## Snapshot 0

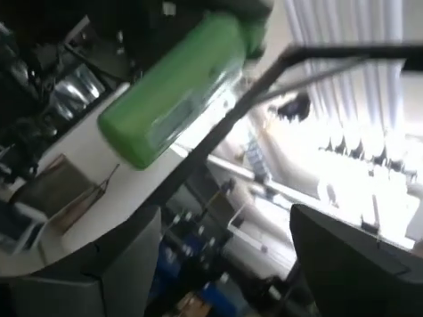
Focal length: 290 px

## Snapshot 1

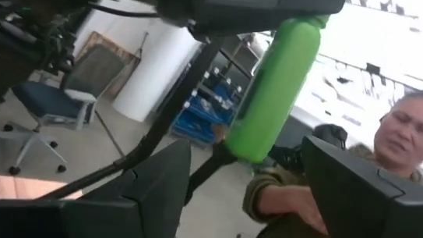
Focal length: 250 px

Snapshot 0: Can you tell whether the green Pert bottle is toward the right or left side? Left.
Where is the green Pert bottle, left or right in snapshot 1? Right.
